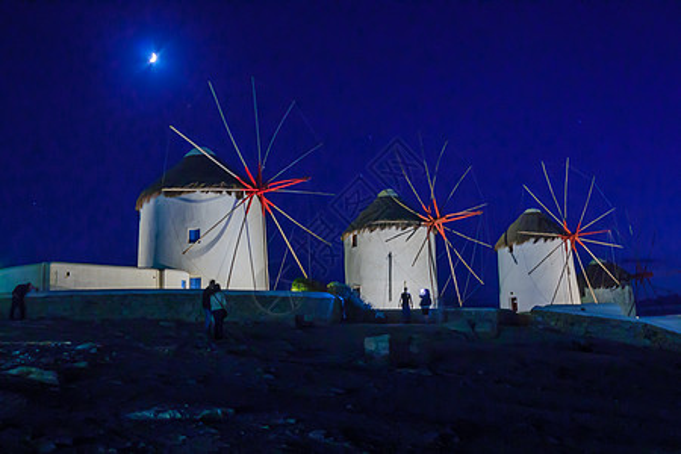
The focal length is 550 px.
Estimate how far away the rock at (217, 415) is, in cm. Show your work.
Edges: (196, 417), (235, 411)
Physical span ≈ 33.1 cm
Span in the image = sqrt((235 - 196)^2 + (417 - 411)^2) = 39 px
Distance = focal length * physical span / span in the image = 550 * 33.1 / 39 = 466.8 cm
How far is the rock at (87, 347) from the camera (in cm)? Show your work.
Edges: (76, 346), (97, 349)
Physical span ≈ 29.0 cm
Span in the image = sqrt((97 - 76)^2 + (349 - 346)^2) = 21 px
Distance = focal length * physical span / span in the image = 550 * 29.0 / 21 = 759.5 cm
